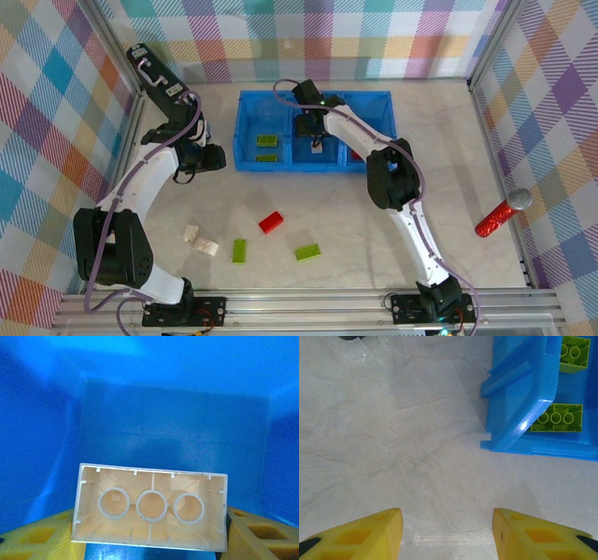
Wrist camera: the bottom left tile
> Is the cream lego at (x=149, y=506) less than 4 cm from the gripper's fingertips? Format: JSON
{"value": true}
